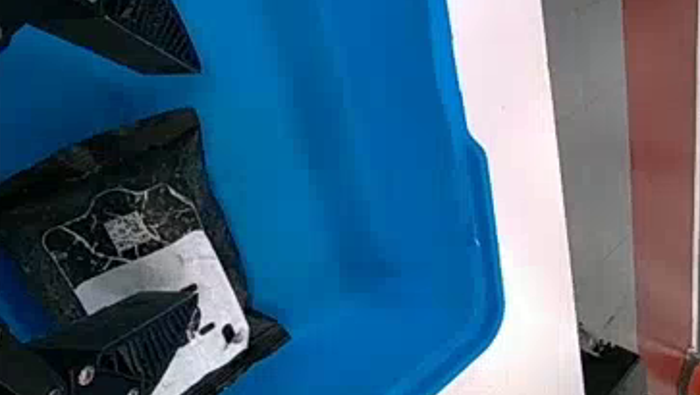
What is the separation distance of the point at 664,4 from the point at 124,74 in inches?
108.13

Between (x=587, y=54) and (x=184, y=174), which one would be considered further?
(x=587, y=54)

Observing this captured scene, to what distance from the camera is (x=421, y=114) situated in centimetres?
22.1

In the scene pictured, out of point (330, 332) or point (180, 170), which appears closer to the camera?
point (180, 170)

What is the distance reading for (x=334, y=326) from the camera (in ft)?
0.851

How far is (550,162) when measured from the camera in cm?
38.5

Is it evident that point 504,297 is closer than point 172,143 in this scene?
No

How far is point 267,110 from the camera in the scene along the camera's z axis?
233 mm

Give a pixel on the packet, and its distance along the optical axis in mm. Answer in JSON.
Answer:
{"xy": [122, 214], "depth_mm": 165}

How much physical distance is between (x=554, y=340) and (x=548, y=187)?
17.1 centimetres

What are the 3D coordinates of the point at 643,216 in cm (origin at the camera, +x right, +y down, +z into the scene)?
(164.9, 10.8, 234.4)

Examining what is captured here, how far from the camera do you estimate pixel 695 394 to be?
122.90 inches

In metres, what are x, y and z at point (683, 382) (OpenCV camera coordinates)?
(2.484, 1.381, 3.146)

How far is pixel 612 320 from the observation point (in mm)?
2300

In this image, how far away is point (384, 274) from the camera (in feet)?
0.920

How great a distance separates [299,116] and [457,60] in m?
0.129

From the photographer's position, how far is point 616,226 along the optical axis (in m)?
2.145

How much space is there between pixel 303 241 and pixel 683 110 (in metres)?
3.017
